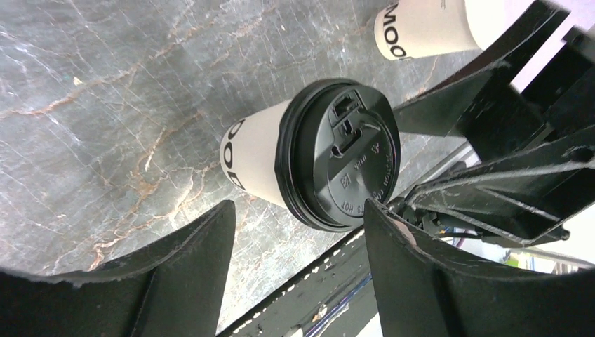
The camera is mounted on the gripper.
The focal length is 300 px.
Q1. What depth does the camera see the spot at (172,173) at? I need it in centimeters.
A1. about 22.1 centimeters

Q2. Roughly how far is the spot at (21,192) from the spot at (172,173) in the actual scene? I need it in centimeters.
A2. about 8.3 centimeters

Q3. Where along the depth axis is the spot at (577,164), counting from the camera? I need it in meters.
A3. about 0.142 meters

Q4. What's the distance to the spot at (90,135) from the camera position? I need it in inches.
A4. about 7.4 inches

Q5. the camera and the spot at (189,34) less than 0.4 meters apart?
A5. yes

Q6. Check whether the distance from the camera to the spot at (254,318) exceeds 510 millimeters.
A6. no

